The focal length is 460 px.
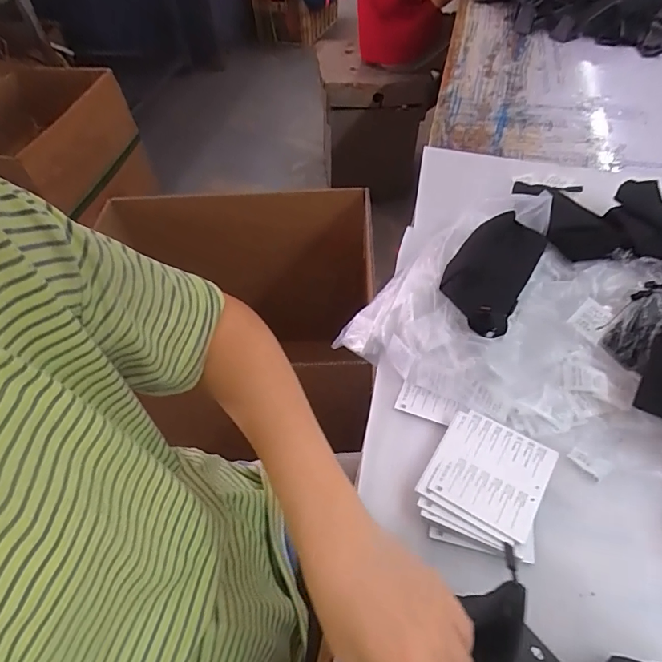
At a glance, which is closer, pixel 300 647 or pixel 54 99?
pixel 300 647

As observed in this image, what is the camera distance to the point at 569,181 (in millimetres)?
736

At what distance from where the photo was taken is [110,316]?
0.276 metres

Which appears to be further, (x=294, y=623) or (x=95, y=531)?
(x=294, y=623)

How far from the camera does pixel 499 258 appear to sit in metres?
0.531

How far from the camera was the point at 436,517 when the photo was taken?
41.2 centimetres

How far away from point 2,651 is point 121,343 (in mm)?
160

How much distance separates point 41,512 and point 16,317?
9.4cm

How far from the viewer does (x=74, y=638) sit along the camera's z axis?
234 millimetres

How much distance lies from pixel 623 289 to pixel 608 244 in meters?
0.073

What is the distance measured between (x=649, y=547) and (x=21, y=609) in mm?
468

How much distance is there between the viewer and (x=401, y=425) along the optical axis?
0.489 metres

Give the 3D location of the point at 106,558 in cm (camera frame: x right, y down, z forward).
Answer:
(-12.3, 12.5, 25.3)

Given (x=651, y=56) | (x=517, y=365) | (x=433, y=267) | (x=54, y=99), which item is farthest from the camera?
(x=54, y=99)

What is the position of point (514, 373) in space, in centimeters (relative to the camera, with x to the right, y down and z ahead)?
(18.9, 4.4, 47.3)

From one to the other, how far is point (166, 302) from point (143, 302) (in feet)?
0.071

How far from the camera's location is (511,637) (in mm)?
293

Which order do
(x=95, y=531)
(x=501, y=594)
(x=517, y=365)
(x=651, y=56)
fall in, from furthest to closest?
1. (x=651, y=56)
2. (x=517, y=365)
3. (x=501, y=594)
4. (x=95, y=531)

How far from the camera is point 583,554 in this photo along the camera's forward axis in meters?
0.402

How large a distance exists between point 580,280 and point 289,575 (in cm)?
46.6

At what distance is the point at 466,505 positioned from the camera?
41.3 cm

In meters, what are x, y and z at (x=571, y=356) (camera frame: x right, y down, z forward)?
(0.269, 0.028, 0.513)

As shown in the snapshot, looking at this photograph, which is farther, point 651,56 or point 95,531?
point 651,56
